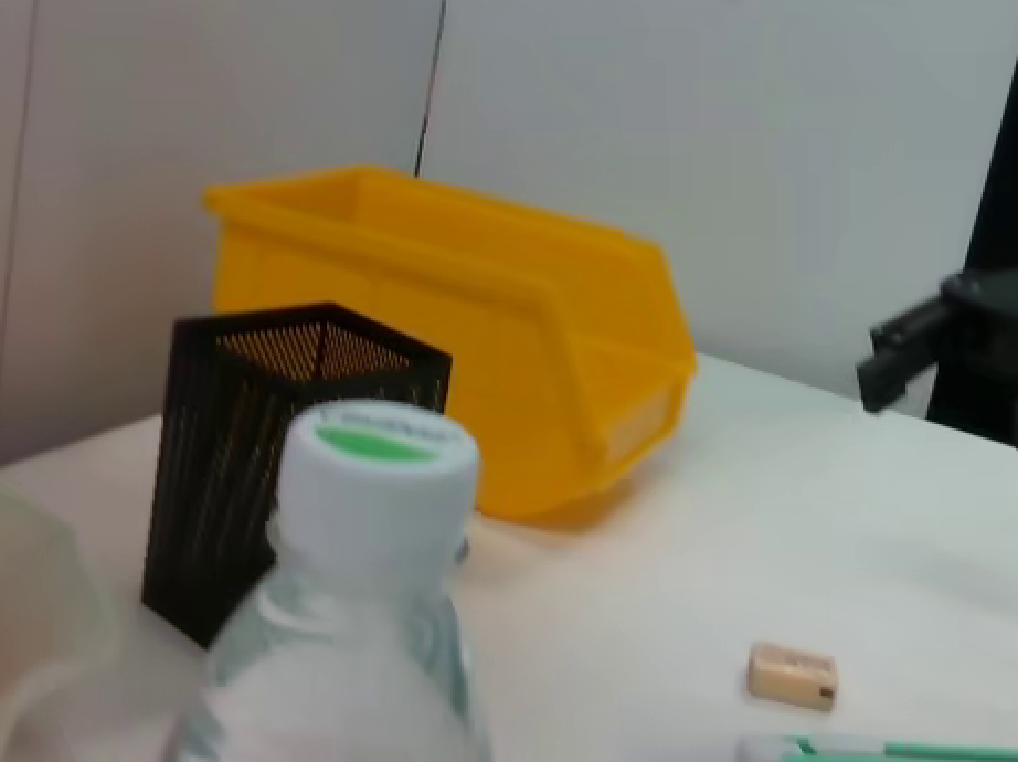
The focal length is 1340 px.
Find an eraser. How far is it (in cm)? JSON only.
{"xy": [793, 672], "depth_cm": 50.5}
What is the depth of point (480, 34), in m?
0.967
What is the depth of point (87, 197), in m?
0.663
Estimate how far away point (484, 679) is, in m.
0.484
